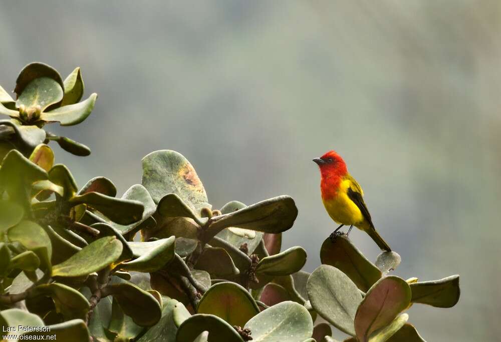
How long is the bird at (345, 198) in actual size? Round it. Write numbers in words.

Thirteen centimetres.

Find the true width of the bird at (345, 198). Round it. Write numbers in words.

Four centimetres.

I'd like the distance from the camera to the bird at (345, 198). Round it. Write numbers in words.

One hundred centimetres.

